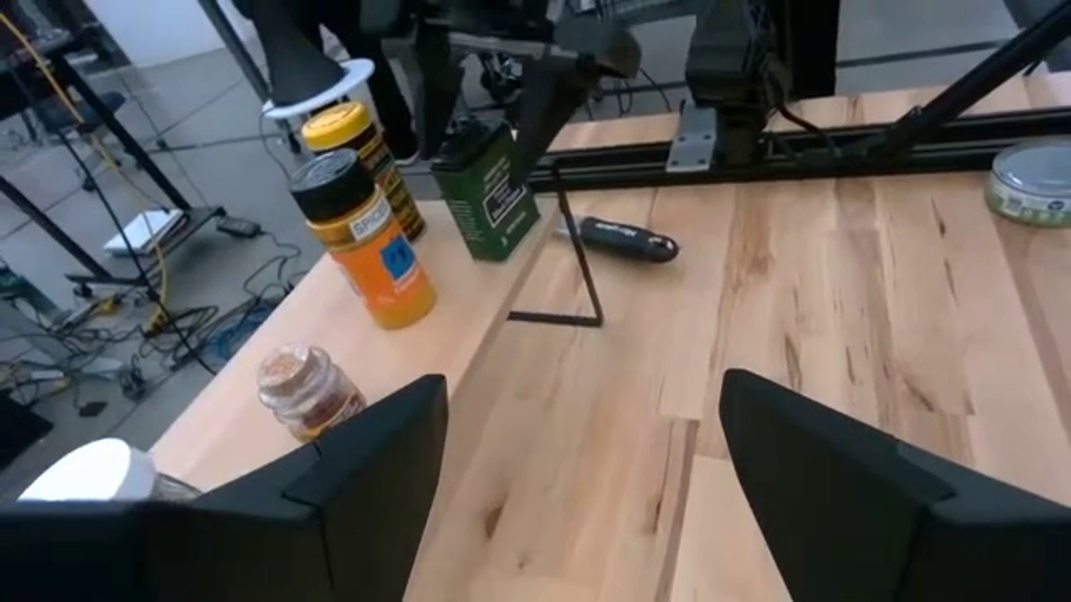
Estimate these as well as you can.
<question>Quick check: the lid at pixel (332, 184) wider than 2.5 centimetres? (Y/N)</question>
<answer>Y</answer>
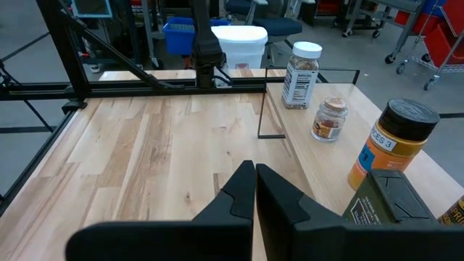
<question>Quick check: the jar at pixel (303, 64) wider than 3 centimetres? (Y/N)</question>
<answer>Y</answer>
